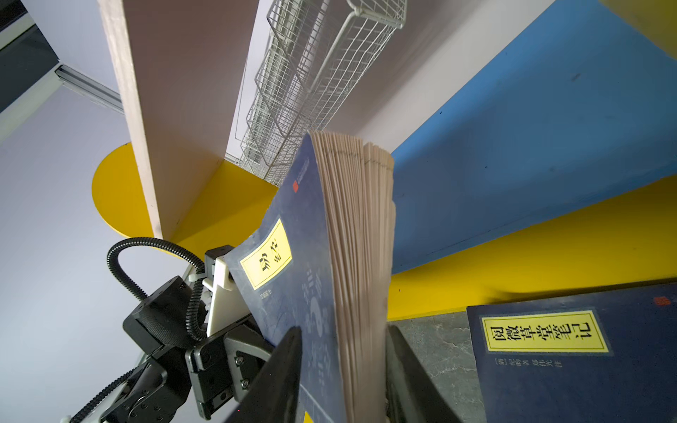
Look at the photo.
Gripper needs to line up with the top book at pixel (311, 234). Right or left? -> Left.
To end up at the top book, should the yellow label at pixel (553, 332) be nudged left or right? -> Left.
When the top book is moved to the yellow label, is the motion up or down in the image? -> Down.
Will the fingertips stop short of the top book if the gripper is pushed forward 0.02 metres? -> Yes.
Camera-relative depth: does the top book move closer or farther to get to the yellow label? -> Farther.
